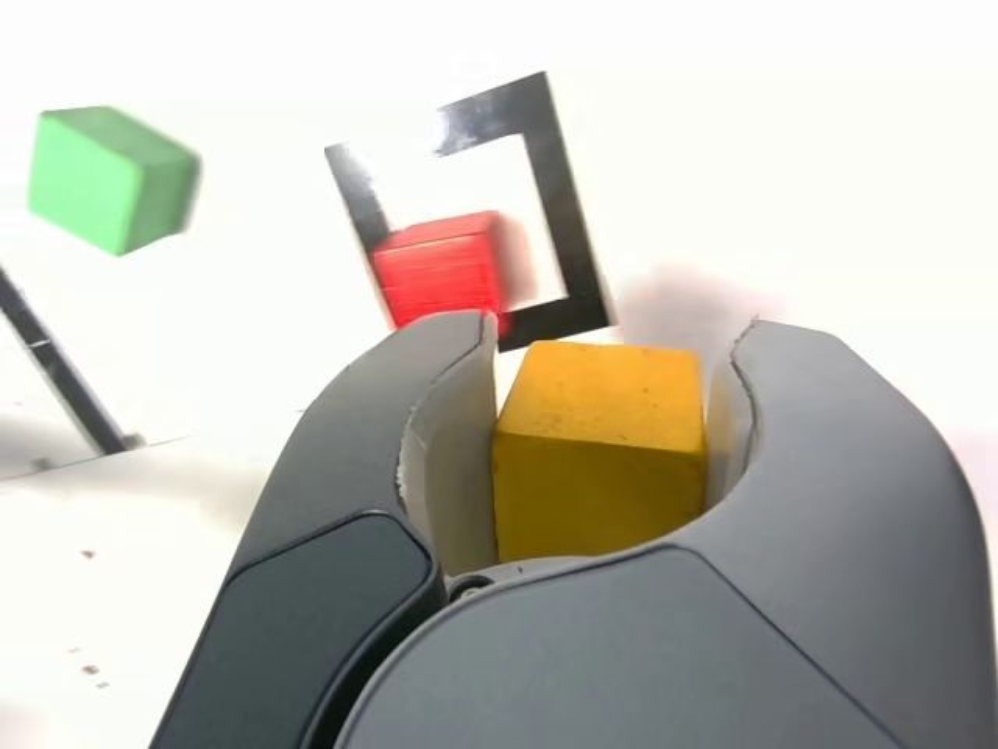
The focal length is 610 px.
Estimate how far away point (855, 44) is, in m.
0.211
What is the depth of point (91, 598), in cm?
39.2
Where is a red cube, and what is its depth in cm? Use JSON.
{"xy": [440, 270], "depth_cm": 22.1}
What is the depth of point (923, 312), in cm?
25.1
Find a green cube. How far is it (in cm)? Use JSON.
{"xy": [111, 178], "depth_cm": 22.0}
